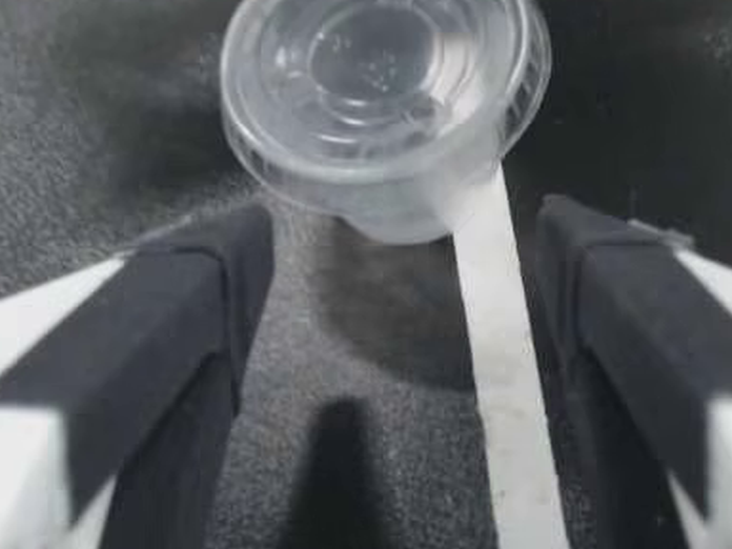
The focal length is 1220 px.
Query: Is it more than 8 cm from the camera to the spot at 666,54?
[A] No
[B] Yes
Result: [B]
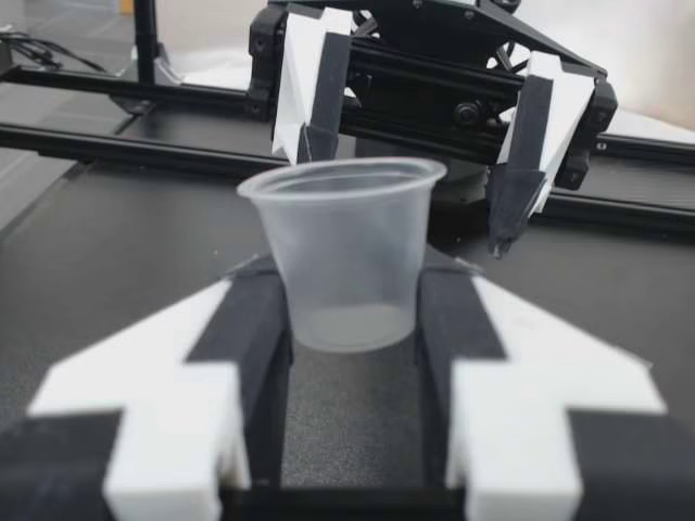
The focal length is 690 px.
Query: Is it more than 43 cm from the camera to the spot at 79,157?
[A] No
[B] Yes
Result: [B]
